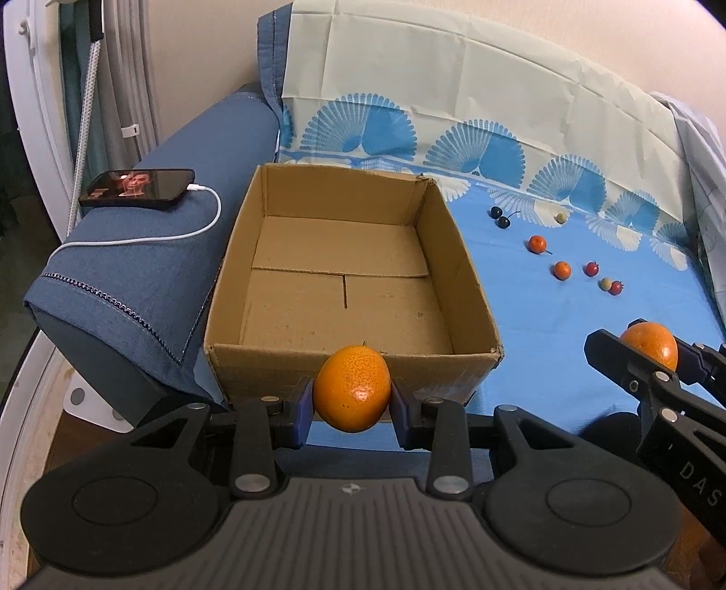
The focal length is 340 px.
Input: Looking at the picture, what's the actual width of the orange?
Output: About 3.4 cm, judging by the image.
